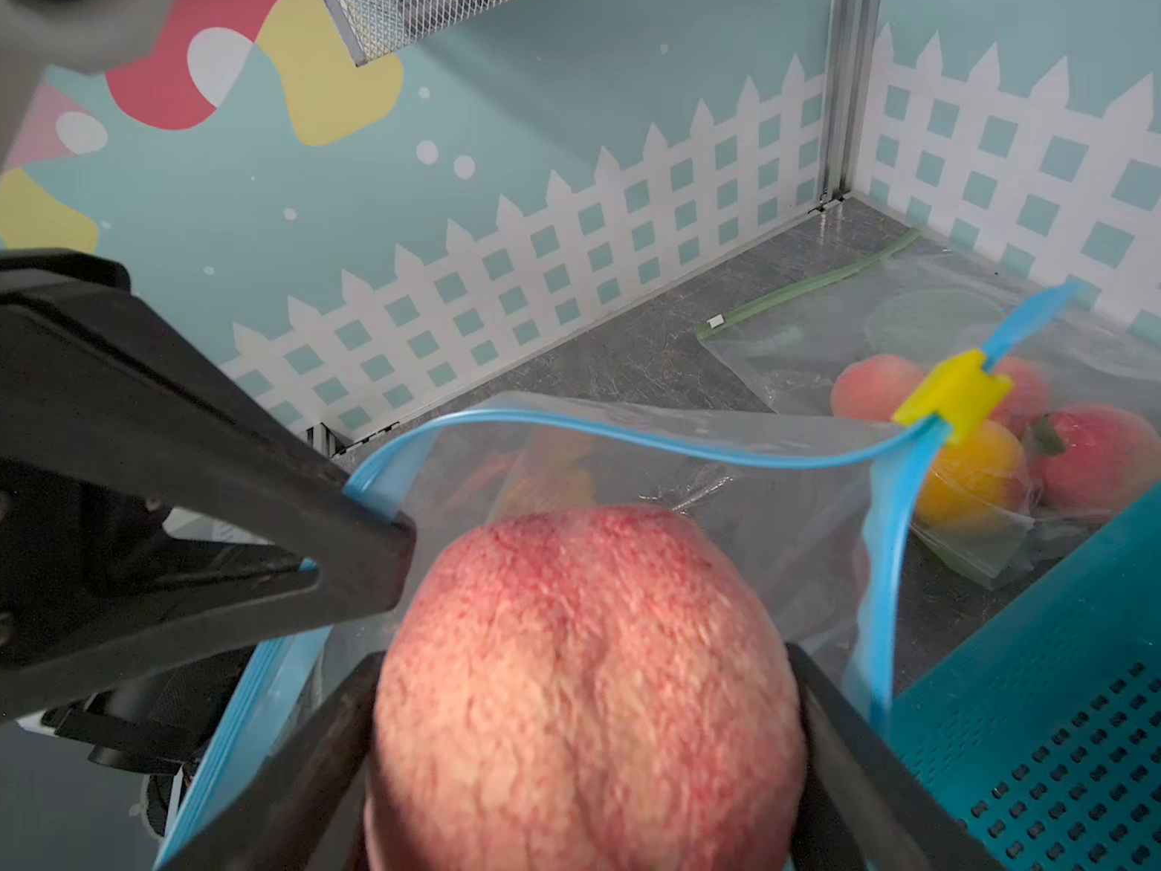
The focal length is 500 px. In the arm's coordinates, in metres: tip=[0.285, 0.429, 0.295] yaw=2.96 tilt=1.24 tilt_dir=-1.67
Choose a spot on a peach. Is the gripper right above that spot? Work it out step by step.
Peach: at (592, 733)
Going straight down, the gripper lands at: (582, 695)
Gap right in the image ~ 0.008 m
Gap up in the image ~ -0.013 m
Image right, in the arm's axes = (cos(yaw), sin(yaw)) = (cos(2.96), sin(2.96)) = (-0.984, 0.181)
Image up, in the arm's axes = (-sin(yaw), cos(yaw)) = (-0.181, -0.984)
Move = gap right * image right + gap up * image up = 0.008 * (-0.984, 0.181) + (-0.013) * (-0.181, -0.984) = (-0.006, 0.014) m
New position = tip + move = (0.285, 0.429) + (-0.006, 0.014) = (0.279, 0.443) m
Distance to move = sqrt((-0.006)**2 + 0.014**2) = 0.015 m
Lined up (within 0.02 m)? 0.015 < 0.02, so yes
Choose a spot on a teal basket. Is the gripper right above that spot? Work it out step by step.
Teal basket: at (1103, 733)
Going straight down, the gripper lands at: (582, 695)
Gap right in the image ~ 0.230 m
Gap up in the image ~ 0.045 m, ignoring height (the point only appears below the landing spot because of the viewpoint)
Image right, in the arm's axes = (cos(yaw), sin(yaw)) = (cos(2.96), sin(2.96)) = (-0.984, 0.181)
Image up, in the arm's axes = (-sin(yaw), cos(yaw)) = (-0.181, -0.984)
Move = gap right * image right + gap up * image up = 0.230 * (-0.984, 0.181) + 0.045 * (-0.181, -0.984) = (-0.234, -0.003) m
New position = tip + move = (0.285, 0.429) + (-0.234, -0.003) = (0.051, 0.426) m
Distance to move = sqrt((-0.234)**2 + (-0.003)**2) = 0.234 m
Lined up (within 0.02 m)? 0.234 >= 0.02, so no
